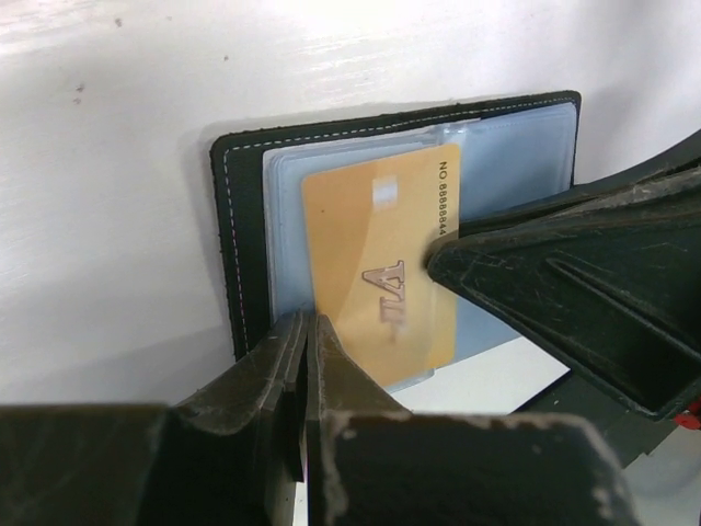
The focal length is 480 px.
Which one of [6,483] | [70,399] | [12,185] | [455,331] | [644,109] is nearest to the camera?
[6,483]

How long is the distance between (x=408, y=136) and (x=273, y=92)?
0.145 ft

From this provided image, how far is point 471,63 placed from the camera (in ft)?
0.541

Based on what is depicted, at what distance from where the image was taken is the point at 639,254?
0.138 m

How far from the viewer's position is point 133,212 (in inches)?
4.59

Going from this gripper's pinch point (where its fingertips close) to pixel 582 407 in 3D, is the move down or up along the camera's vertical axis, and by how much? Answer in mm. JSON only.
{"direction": "down", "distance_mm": 69}

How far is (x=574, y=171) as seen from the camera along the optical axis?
0.215 metres

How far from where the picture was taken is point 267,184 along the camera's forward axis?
129mm

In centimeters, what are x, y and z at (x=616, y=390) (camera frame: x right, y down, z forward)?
(7.9, 3.8, 14.4)

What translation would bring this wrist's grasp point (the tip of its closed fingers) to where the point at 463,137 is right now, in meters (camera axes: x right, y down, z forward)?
(0.051, -0.060, 0.012)

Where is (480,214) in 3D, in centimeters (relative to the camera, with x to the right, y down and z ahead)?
(4.7, -1.8, 17.5)

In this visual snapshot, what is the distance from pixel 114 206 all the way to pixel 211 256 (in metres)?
0.029

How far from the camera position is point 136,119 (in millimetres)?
111

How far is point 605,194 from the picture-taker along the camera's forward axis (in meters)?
0.151

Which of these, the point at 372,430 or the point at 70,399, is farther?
the point at 70,399

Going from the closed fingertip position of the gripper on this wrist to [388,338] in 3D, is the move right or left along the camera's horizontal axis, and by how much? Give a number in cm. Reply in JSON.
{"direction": "right", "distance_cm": 2.6}

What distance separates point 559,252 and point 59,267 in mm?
137

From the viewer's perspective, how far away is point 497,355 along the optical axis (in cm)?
22.8

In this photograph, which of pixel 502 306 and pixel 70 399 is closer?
pixel 70 399

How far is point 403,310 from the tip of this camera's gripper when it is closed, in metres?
0.036

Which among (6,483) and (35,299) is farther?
(35,299)

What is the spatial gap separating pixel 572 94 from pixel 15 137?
19.2cm

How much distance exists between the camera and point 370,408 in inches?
3.01

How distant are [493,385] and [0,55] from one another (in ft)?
0.733

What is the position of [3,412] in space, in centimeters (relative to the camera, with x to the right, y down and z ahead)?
(-2.5, 1.1, 3.2)

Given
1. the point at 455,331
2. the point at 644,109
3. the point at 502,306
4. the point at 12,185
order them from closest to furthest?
the point at 12,185 → the point at 502,306 → the point at 455,331 → the point at 644,109

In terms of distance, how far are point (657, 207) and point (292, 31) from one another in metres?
0.111
